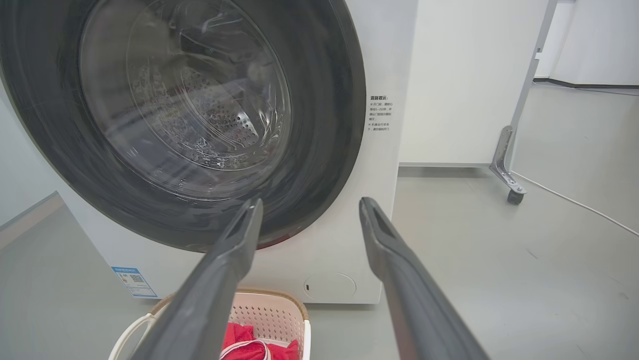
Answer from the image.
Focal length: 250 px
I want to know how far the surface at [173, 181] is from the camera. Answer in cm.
Its depth is about 40.5 cm.
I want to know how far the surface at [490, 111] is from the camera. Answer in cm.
Its depth is about 86.8 cm.
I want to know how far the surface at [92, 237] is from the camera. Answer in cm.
Its depth is about 46.4 cm.
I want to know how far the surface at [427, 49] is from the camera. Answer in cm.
Its depth is about 77.4 cm.
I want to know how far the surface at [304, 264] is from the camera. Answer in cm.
Its depth is about 48.5 cm.
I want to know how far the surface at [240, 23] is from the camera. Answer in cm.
Its depth is about 29.1 cm.
